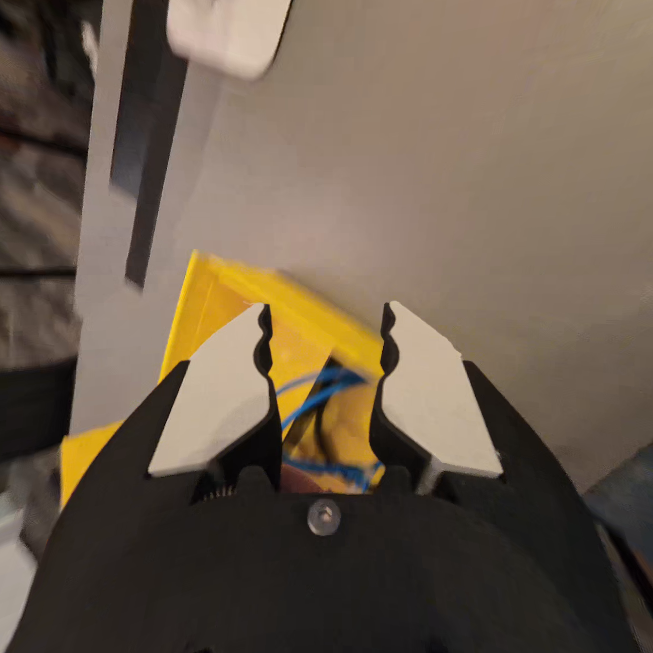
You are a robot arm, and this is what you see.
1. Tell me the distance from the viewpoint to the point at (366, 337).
~10.3 inches
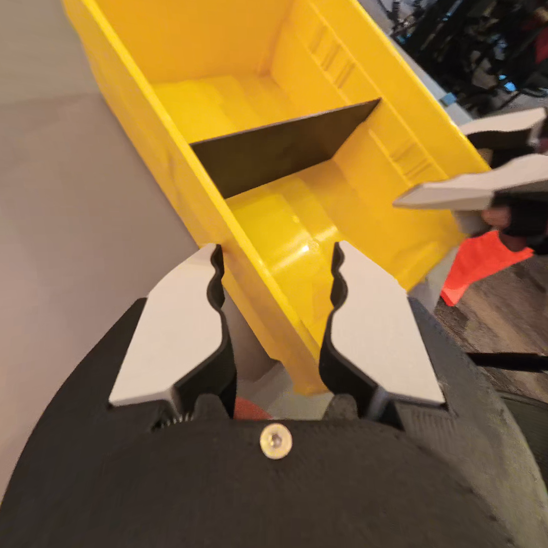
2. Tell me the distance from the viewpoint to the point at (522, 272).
~64.6 inches
